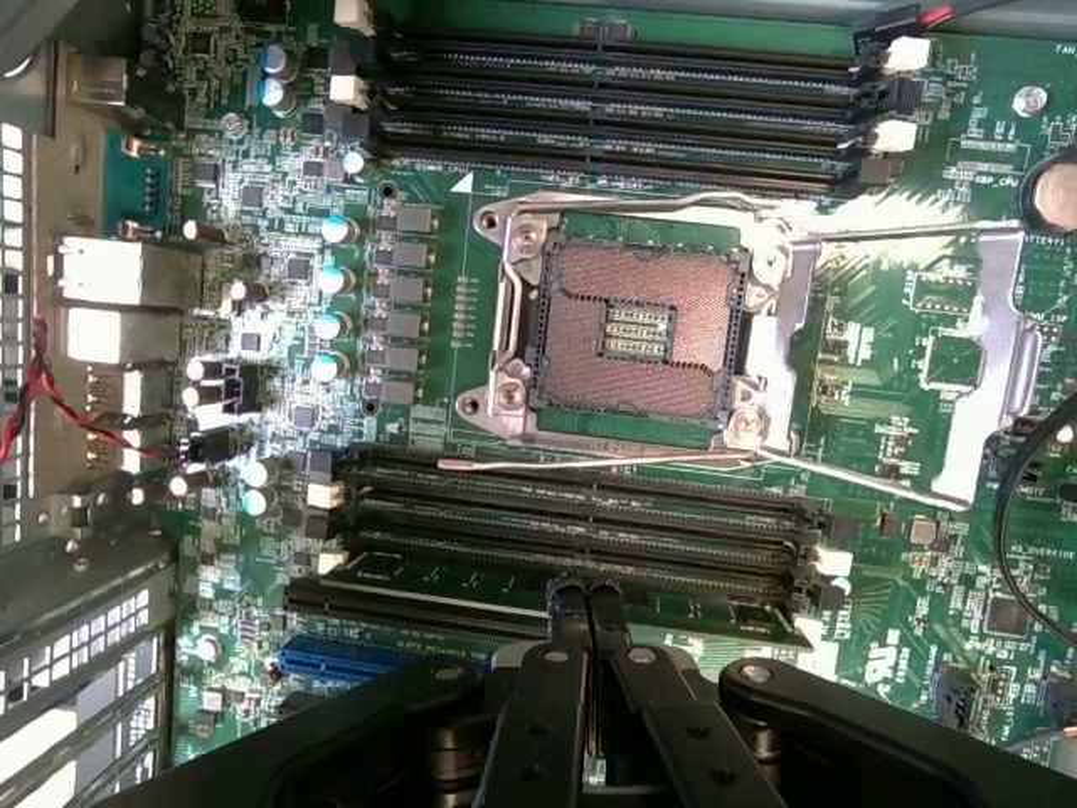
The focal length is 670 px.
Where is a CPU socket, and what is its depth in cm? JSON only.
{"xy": [633, 329], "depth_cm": 19.6}
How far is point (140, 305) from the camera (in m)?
0.184
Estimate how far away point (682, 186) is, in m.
0.191
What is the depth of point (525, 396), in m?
0.198
